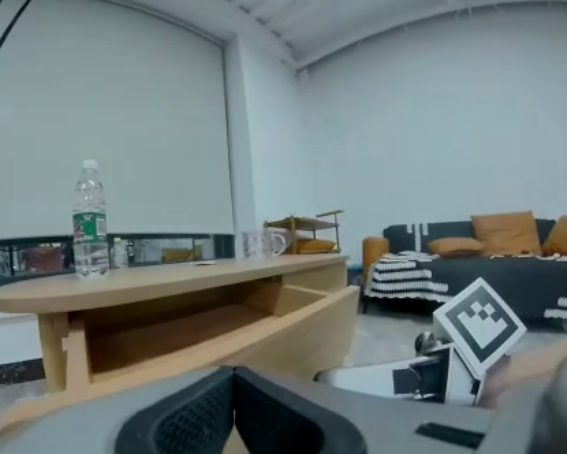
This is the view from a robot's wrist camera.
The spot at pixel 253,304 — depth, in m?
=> The depth is 0.424 m.
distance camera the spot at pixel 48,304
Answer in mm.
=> Around 100 mm.
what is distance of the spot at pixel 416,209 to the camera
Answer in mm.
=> Looks like 1860 mm.
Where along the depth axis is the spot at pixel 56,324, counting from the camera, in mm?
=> Depth: 118 mm.
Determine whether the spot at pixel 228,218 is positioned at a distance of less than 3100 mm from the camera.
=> Yes.
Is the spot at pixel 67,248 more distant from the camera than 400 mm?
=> Yes.
